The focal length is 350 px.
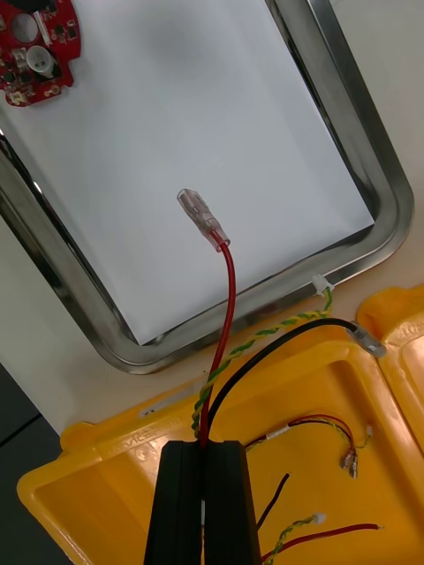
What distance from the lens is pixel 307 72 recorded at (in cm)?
23.4

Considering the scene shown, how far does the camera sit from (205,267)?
0.281m

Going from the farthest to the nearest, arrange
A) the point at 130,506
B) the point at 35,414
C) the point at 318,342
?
the point at 35,414 > the point at 130,506 > the point at 318,342

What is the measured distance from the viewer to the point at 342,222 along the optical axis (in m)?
0.261

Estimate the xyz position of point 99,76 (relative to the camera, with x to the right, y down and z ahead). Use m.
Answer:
(-0.076, -0.148, 0.248)

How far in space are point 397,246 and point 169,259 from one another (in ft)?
0.547

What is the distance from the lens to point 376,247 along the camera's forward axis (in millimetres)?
239

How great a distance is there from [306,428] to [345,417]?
0.037 m

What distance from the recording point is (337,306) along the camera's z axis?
0.937ft

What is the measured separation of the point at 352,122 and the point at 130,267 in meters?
0.193

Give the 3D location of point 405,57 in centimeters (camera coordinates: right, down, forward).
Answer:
(13.4, -15.1, 23.1)

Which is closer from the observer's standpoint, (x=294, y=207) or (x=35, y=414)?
(x=294, y=207)

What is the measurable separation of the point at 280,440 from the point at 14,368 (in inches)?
10.35

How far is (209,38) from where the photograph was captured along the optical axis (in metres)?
0.235

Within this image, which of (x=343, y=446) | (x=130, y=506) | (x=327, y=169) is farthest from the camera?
(x=130, y=506)

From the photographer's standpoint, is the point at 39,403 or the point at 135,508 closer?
the point at 39,403

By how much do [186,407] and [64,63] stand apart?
260 millimetres

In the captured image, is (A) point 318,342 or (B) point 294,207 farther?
(B) point 294,207

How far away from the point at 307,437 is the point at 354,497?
8.6 centimetres

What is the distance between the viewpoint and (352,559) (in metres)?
0.362

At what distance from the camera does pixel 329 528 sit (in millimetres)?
352

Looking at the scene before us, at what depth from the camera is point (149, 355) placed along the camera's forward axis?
289 millimetres

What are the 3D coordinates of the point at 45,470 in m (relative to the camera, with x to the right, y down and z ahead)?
(-0.129, 0.153, 0.280)
